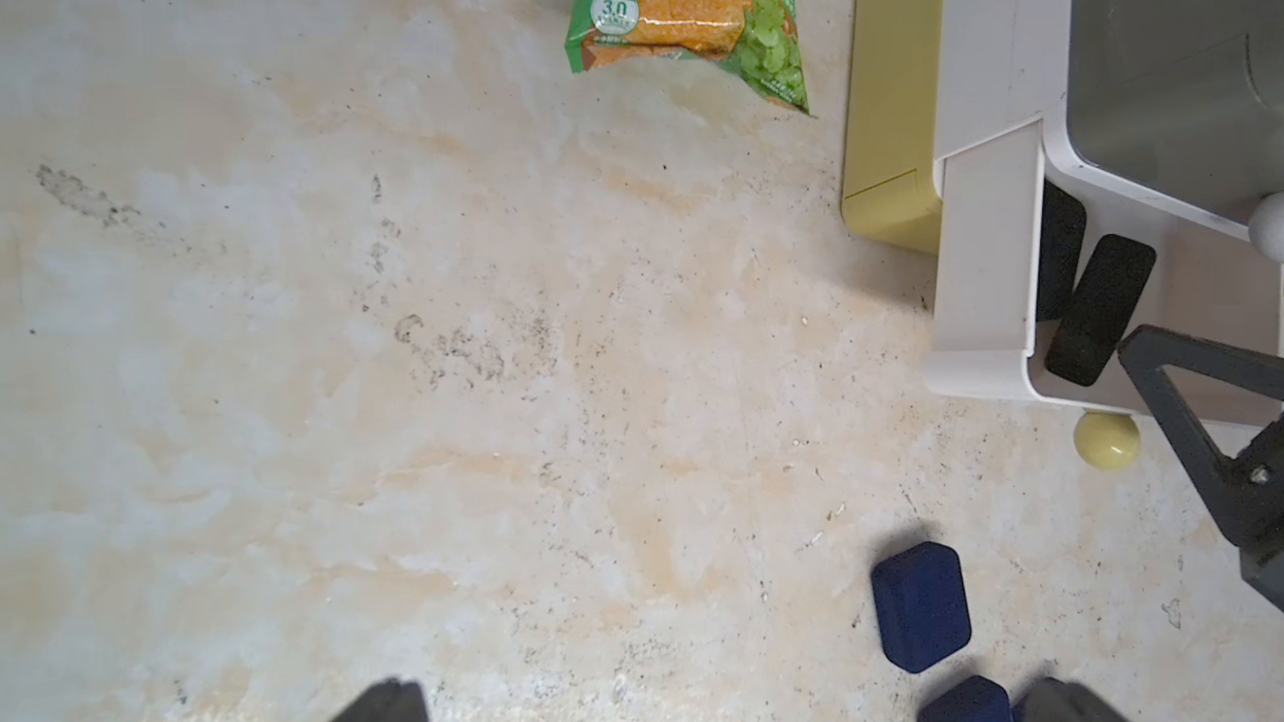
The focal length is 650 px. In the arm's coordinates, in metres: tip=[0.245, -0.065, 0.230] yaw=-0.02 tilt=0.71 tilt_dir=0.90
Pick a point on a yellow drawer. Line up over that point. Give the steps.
Yellow drawer: pixel (894, 119)
Where the gripper would land: (479, 487)
Offset right in the image ≈ 0.198 m
Offset up in the image ≈ 0.173 m
Image right, in the arm's axes = (cos(yaw), sin(yaw)) = (cos(-0.02), sin(-0.02)) = (1.000, -0.020)
Image up, in the arm's axes = (-sin(yaw), cos(yaw)) = (0.020, 1.000)
Move = offset right · image right + offset up · image up = 0.198 · (1.000, -0.020) + 0.173 · (0.020, 1.000) = (0.201, 0.169) m
Target = tip + move = (0.245, -0.065) + (0.201, 0.169) = (0.446, 0.104) m
Length of the move = √(0.201² + 0.169²) = 0.263 m
Already lined up (within 0.02 m)? 0.263 ≥ 0.02, so no
